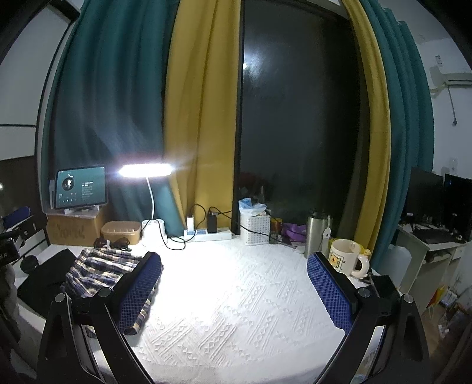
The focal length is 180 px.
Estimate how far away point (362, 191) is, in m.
0.678
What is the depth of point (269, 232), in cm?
64.6
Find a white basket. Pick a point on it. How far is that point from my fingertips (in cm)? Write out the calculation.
Where the fingertips would meet: at (236, 252), depth ≈ 12.9 cm
White basket: at (259, 224), depth ≈ 62.9 cm
Forward = object depth - fingertip depth = 62.9 - 12.9 = 50.0 cm
Right of the fingertips ≈ 8.7 cm
Down from the fingertips ≈ 4.3 cm
Total distance = √(forward² + right² + down²) = √(50.0² + 8.7² + 4.3²) = 50.9 cm
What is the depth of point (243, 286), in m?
0.431
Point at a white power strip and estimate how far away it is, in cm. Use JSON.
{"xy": [223, 234], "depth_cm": 69.5}
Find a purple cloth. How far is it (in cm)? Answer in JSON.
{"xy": [297, 232], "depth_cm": 61.1}
